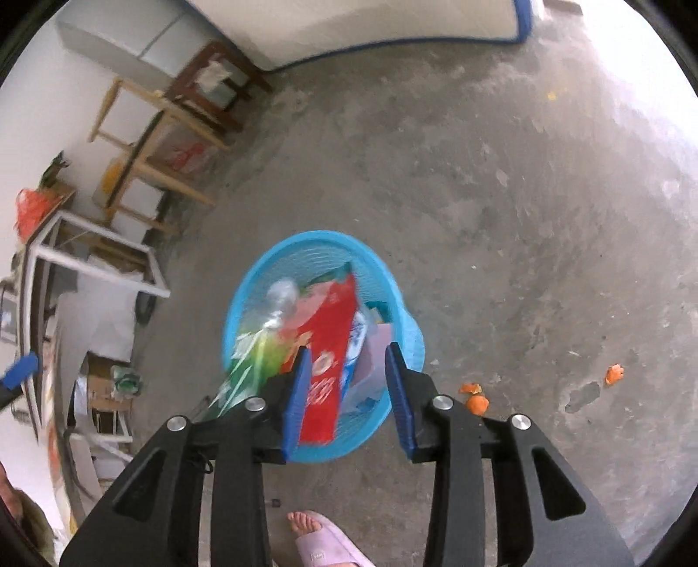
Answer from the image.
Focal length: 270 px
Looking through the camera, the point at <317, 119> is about 72.0 cm away.
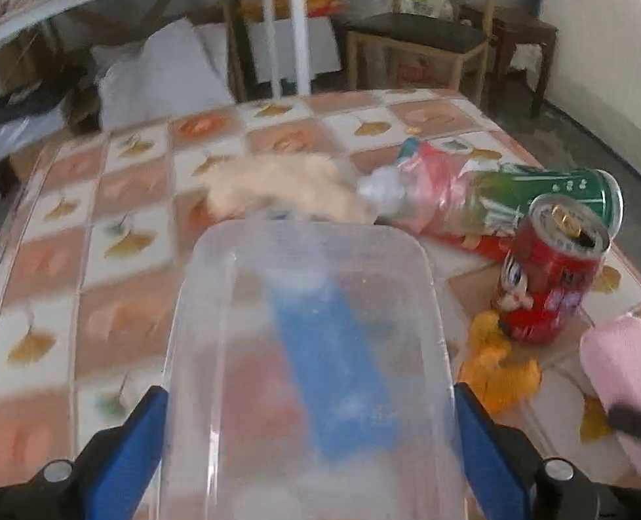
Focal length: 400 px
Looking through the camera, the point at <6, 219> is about 117.2 cm away.
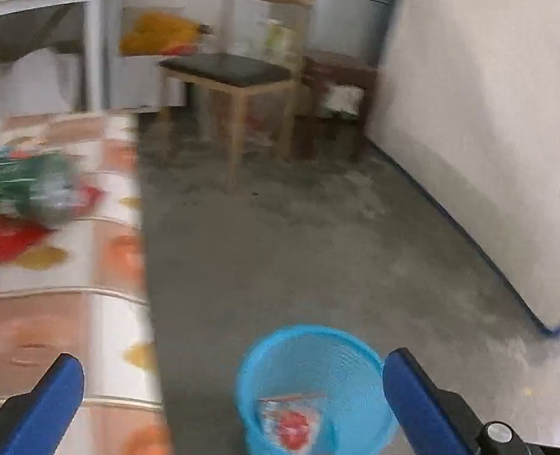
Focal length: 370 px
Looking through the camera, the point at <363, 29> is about 176.2 cm away.
